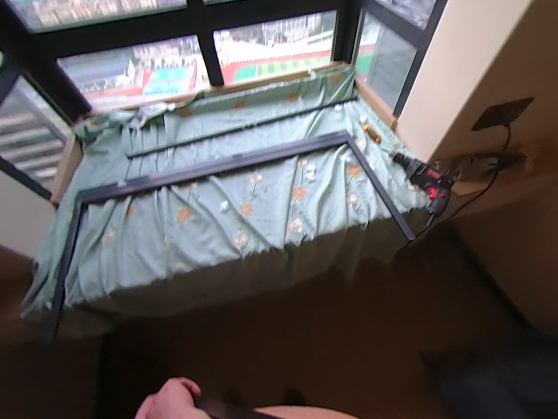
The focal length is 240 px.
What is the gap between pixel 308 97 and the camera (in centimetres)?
128.0

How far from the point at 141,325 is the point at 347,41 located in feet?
5.47

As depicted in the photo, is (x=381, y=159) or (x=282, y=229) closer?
(x=282, y=229)

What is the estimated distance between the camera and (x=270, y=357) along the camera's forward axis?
1.14 meters

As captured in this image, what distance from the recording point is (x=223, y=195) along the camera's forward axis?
96.3cm

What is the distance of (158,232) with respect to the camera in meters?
0.86

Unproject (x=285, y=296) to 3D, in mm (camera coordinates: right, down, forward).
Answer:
(31, 411, 1130)

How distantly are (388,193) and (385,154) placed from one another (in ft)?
0.67

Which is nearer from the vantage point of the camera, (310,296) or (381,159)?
(381,159)

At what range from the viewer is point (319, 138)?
109.5cm

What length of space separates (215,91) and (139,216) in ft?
2.53

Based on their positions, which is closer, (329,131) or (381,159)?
(381,159)

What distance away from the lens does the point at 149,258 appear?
834 millimetres

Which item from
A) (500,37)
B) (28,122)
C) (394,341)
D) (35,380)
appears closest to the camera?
(500,37)

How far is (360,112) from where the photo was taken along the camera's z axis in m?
1.17

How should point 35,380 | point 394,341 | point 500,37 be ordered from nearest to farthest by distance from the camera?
point 500,37
point 35,380
point 394,341

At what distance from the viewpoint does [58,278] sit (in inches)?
29.18

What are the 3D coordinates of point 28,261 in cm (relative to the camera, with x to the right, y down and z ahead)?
(-75.8, 15.8, 72.2)

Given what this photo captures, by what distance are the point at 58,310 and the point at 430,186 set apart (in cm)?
128.9

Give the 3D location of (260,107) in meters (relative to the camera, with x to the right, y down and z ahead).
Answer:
(-0.098, -0.544, 1.279)

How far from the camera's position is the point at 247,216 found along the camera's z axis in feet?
2.90

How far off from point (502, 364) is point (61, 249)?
74.14 inches

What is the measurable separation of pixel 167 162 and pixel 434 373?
1.70 meters
